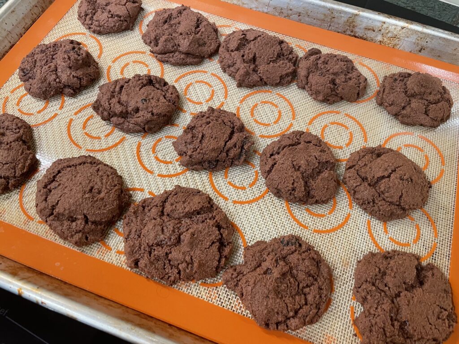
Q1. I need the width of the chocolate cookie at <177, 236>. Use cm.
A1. 7.3 cm.

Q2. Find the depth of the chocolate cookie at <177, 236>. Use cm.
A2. 30.2 cm.

